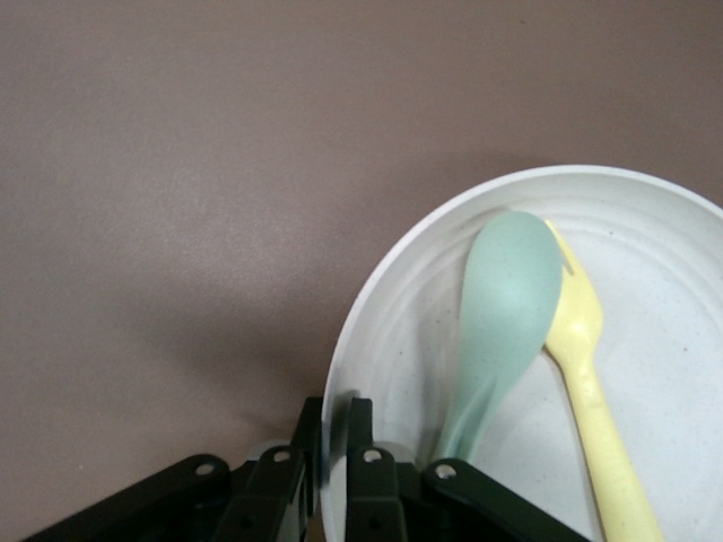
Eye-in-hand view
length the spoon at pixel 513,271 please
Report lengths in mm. 80
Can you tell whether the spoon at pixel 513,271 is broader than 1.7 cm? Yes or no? yes
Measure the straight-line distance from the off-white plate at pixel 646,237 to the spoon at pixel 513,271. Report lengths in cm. 6.3
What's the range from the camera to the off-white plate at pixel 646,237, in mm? 175
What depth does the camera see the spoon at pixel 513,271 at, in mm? 160
